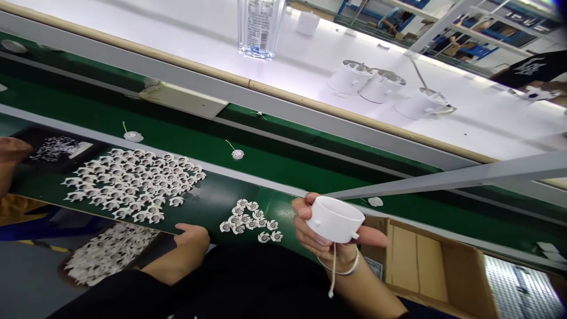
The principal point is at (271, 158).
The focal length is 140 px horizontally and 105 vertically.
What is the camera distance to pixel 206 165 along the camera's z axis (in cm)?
58.0

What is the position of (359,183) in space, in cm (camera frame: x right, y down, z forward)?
(53.6, 20.2, 83.6)

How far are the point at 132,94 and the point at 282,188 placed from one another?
92.1cm

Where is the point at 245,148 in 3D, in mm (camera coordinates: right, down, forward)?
(-130, -62, 687)

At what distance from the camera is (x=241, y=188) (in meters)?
0.578

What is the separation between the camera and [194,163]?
0.573 m

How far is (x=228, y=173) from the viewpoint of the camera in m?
0.590

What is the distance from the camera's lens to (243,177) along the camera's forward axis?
1.941ft

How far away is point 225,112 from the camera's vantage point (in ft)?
2.436

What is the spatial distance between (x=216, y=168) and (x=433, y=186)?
25.91 inches

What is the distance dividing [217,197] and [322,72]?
1.927ft

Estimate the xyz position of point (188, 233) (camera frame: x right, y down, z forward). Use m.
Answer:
(-0.278, 0.332, 0.458)

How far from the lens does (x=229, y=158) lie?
0.674 metres

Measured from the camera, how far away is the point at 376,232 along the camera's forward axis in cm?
13.1

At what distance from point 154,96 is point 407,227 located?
4.589 feet

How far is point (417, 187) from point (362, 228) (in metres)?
0.311

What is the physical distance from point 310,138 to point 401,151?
0.519 meters

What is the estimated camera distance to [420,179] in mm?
305
